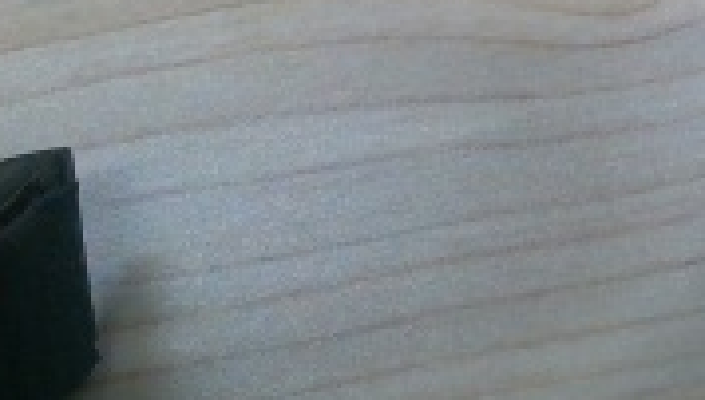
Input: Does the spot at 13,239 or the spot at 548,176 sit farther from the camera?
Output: spot at 548,176
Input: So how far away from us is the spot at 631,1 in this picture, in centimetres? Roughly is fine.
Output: 12
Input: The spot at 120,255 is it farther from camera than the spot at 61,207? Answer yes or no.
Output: Yes.
